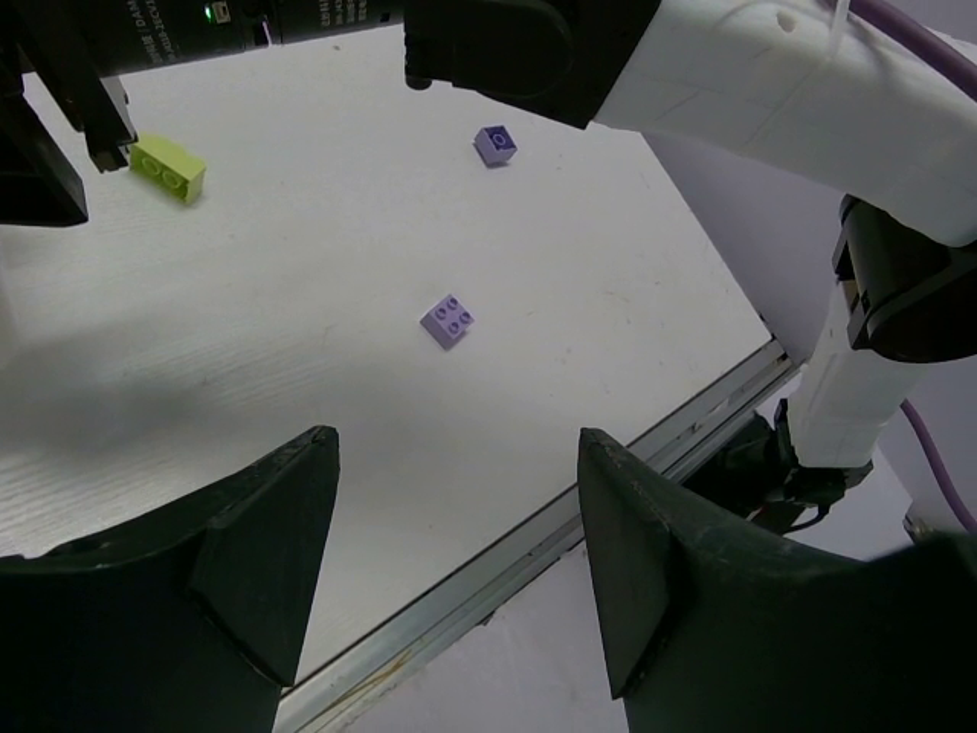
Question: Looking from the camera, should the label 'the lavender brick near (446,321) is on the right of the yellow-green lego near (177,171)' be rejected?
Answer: no

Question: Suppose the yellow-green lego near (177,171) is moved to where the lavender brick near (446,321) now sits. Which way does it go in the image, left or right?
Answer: right

